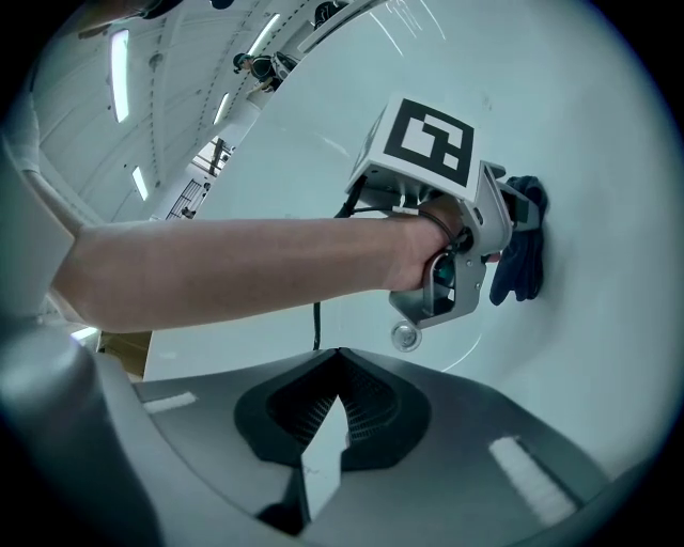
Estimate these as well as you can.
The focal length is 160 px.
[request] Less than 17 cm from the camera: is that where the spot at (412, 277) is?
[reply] Yes
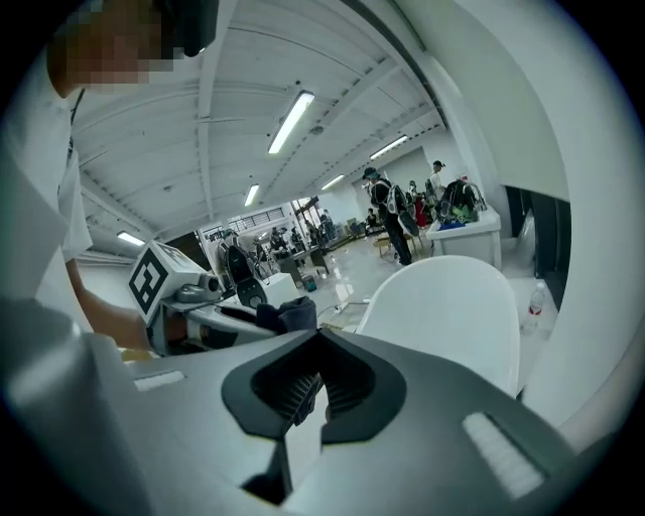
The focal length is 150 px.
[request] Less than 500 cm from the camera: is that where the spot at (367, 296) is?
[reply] Yes
